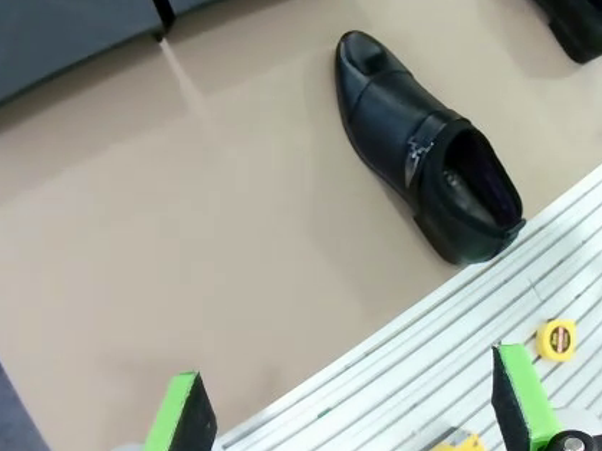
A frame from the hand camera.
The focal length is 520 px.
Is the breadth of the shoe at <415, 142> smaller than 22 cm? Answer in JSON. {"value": true}
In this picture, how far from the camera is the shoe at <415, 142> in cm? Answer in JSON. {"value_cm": 47.3}
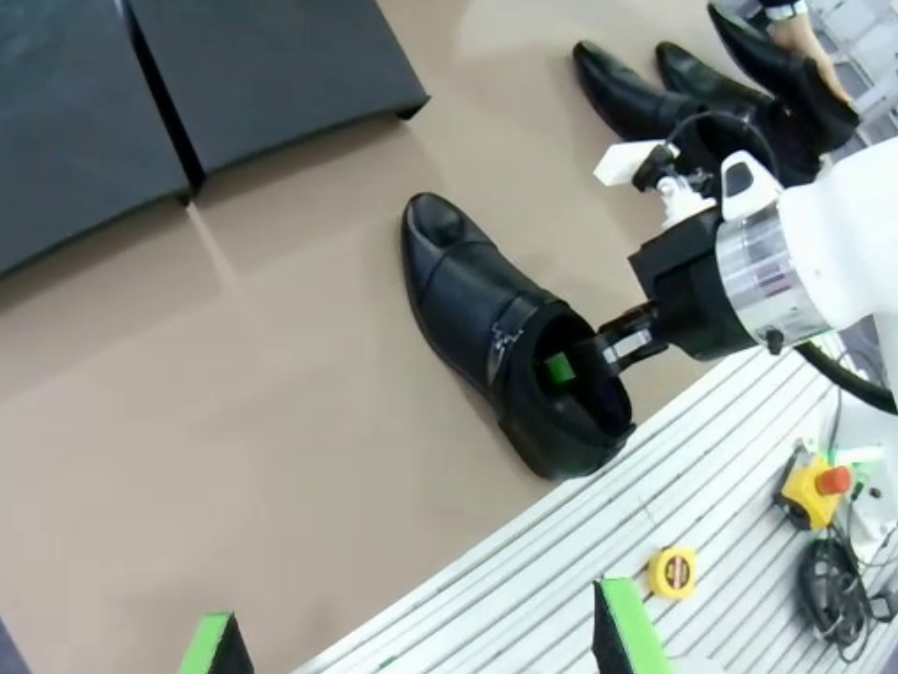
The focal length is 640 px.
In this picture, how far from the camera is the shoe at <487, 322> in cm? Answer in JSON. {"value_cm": 48.1}
